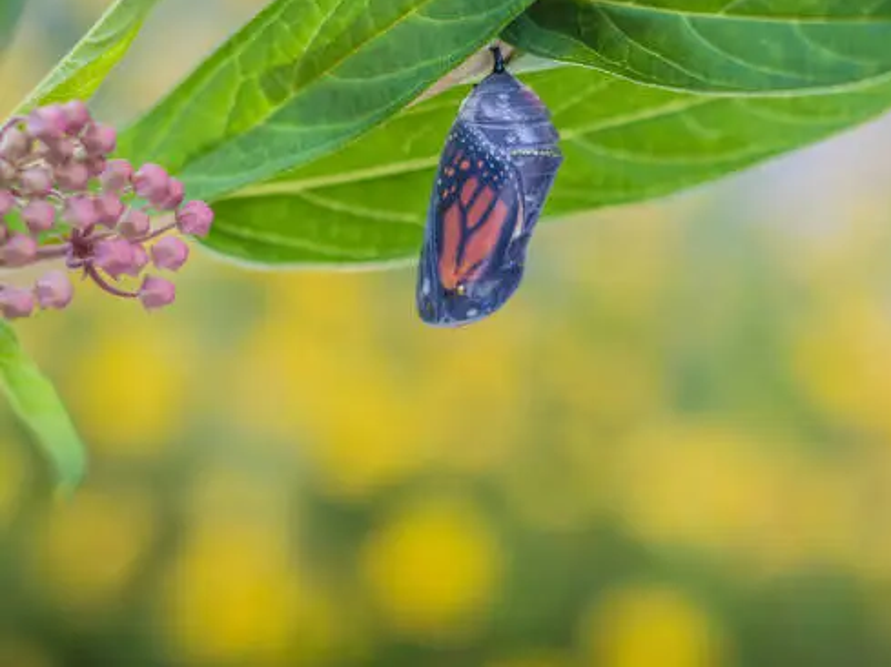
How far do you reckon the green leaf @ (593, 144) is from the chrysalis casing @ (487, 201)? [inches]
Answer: 0.8 inches
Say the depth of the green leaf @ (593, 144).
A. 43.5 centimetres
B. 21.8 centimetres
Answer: B
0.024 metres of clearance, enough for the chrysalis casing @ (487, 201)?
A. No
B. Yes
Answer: B
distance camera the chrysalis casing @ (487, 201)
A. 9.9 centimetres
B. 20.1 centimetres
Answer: B
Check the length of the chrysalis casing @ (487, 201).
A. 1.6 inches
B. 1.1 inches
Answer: B
